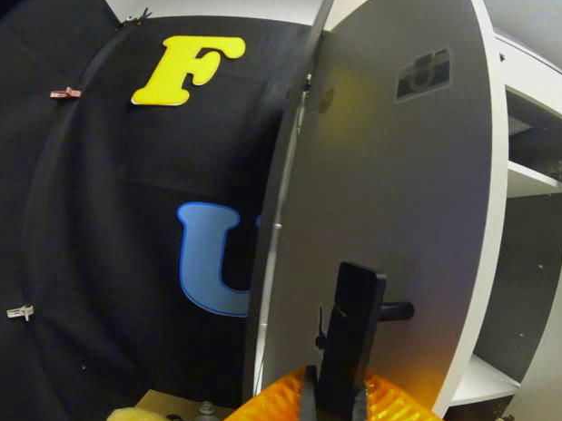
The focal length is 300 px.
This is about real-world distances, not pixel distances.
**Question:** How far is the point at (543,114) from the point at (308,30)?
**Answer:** They're about 70.8 cm apart.

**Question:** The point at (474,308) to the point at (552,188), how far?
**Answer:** roughly 48.5 cm

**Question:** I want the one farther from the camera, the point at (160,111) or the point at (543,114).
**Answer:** The point at (160,111) is deeper.

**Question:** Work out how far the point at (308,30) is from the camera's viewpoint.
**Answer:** 75.0 cm, roughly.

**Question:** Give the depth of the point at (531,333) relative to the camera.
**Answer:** Approximately 34.8 cm.

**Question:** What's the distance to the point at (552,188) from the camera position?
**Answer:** Somewhere near 35.6 cm.

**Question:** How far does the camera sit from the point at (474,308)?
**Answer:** About 9.4 cm from the camera.

